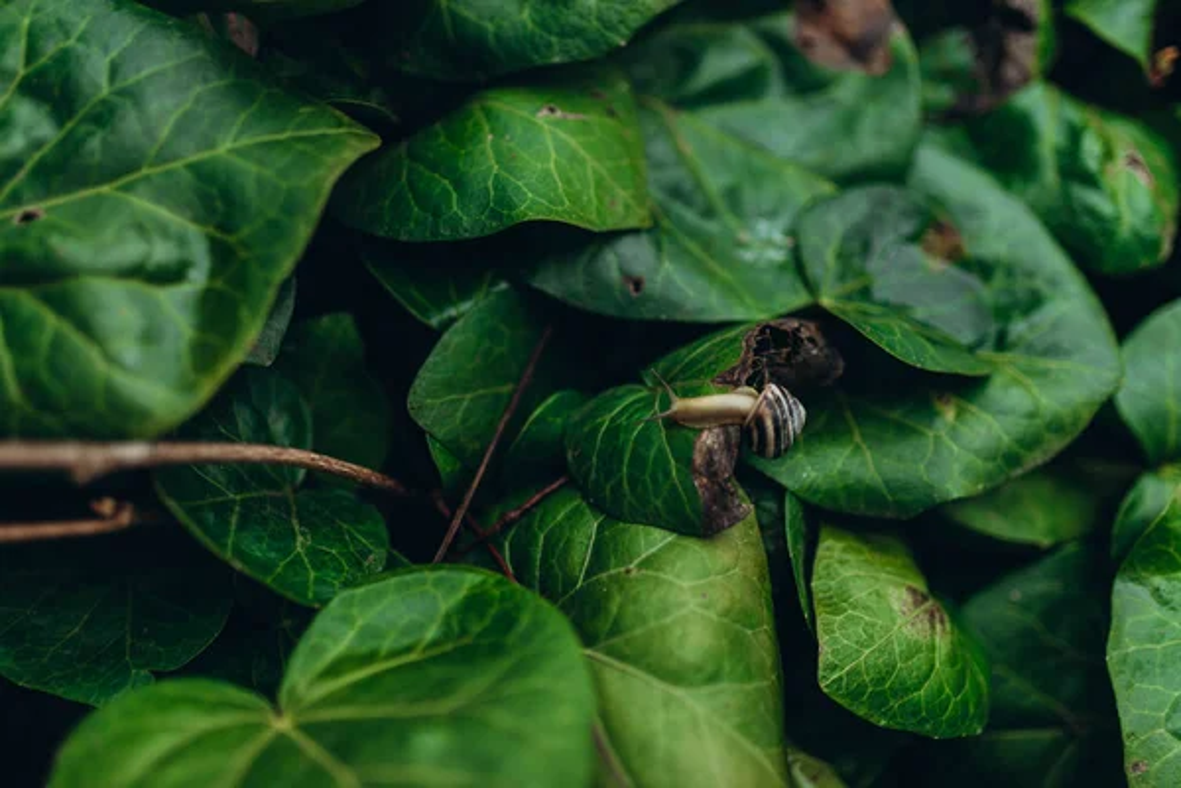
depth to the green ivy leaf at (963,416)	289 millimeters
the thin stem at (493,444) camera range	281 millimeters
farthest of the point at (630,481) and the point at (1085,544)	The point at (1085,544)
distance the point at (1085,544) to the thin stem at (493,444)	146 millimeters
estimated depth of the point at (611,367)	304 millimeters
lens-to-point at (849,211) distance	313 millimeters
